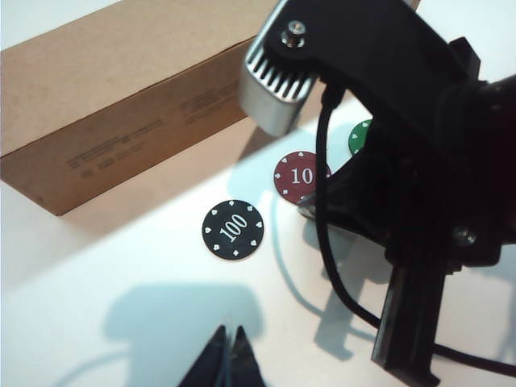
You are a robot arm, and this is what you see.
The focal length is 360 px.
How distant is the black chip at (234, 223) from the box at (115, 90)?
99 millimetres.

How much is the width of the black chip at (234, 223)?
37 millimetres.

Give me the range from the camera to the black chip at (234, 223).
227 millimetres.

